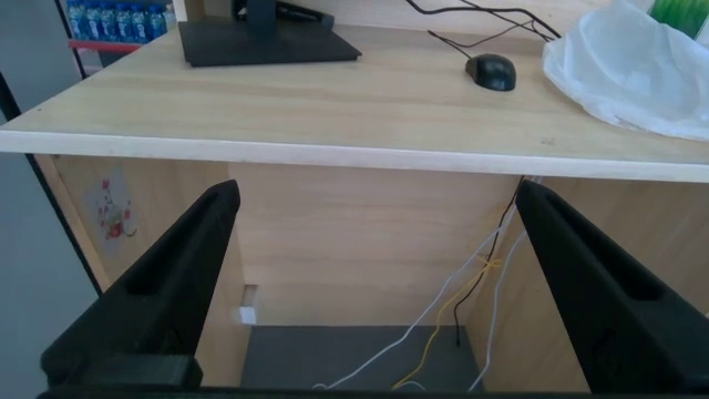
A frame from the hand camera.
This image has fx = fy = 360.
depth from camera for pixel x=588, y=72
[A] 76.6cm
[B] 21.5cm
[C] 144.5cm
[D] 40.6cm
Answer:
[D] 40.6cm
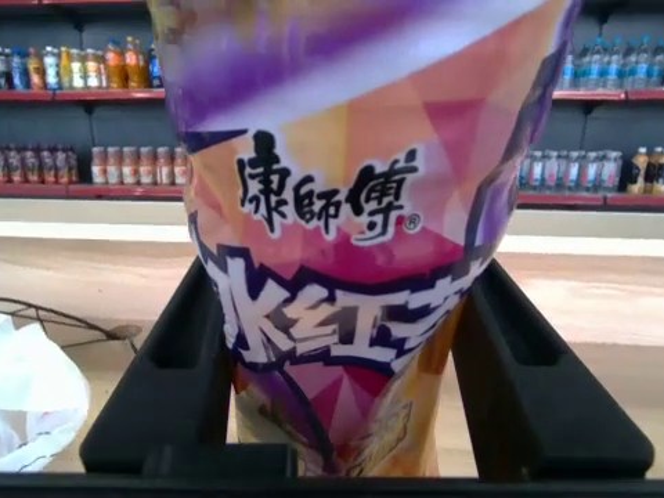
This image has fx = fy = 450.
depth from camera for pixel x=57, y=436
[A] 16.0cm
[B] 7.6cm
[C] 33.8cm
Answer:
[C] 33.8cm
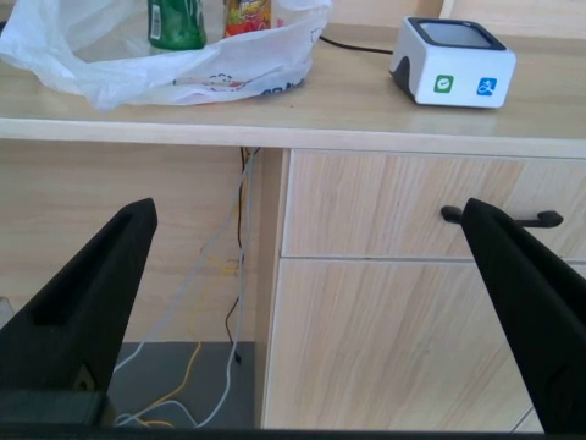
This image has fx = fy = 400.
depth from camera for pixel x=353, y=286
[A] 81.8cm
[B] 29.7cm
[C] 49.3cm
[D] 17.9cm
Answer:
[C] 49.3cm
